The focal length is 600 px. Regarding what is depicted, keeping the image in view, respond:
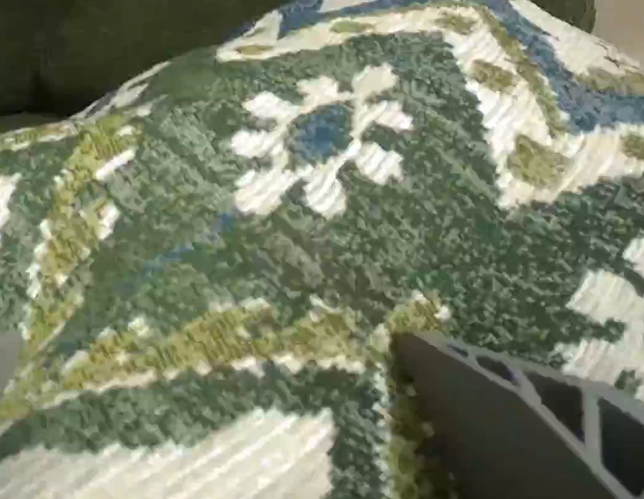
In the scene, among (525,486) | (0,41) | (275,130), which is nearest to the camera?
(525,486)

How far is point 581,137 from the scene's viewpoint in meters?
0.14

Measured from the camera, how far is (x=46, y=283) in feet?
0.35

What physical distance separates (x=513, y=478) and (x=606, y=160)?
0.08 m

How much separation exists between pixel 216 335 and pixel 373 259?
1.37 inches

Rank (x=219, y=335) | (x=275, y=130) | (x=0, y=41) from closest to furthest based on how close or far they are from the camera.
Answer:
(x=219, y=335) < (x=275, y=130) < (x=0, y=41)

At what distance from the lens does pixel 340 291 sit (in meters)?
0.12

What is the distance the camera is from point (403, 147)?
135 millimetres

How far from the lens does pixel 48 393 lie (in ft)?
0.32

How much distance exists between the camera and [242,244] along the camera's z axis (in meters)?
0.12

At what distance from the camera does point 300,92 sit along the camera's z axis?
14.3 centimetres

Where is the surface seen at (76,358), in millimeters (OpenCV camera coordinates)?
(-42, 20, 101)

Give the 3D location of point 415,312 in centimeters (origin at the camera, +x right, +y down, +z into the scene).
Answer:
(1.8, 1.2, 11.8)

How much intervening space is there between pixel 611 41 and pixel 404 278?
55.78 inches

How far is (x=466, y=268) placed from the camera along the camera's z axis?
124 mm

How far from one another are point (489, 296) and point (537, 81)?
0.217 ft

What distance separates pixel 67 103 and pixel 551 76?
515mm

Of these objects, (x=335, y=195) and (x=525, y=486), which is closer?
(x=525, y=486)

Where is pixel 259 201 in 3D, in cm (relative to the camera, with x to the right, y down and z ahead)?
(-1.2, -0.9, 12.2)

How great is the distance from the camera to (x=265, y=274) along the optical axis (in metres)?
0.12

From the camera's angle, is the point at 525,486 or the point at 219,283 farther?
the point at 219,283

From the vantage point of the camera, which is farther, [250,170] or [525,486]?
[250,170]
